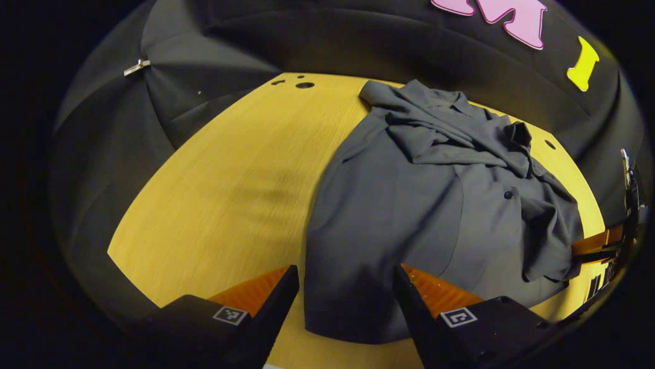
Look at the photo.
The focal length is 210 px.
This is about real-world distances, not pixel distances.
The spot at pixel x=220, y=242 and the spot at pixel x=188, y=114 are 25.1in apart.
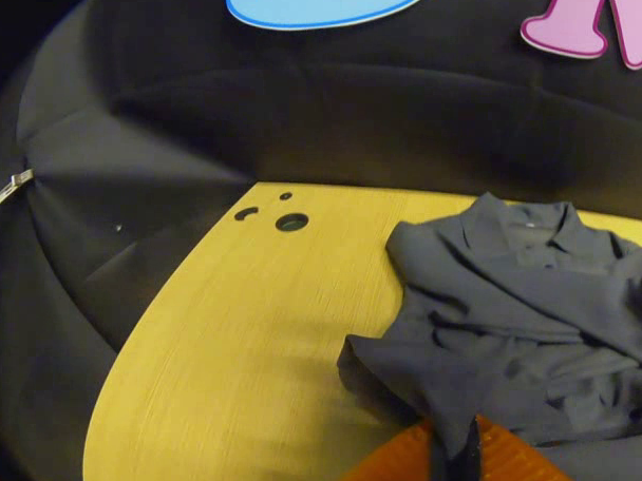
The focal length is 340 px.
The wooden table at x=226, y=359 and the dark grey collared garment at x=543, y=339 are 12.7in apart.
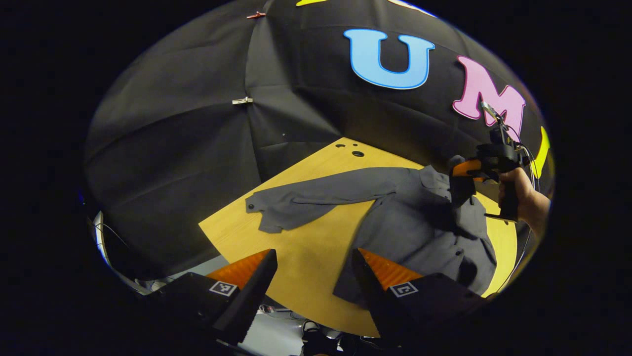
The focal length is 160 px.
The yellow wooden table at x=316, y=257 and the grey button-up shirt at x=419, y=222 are 11.0in apart.
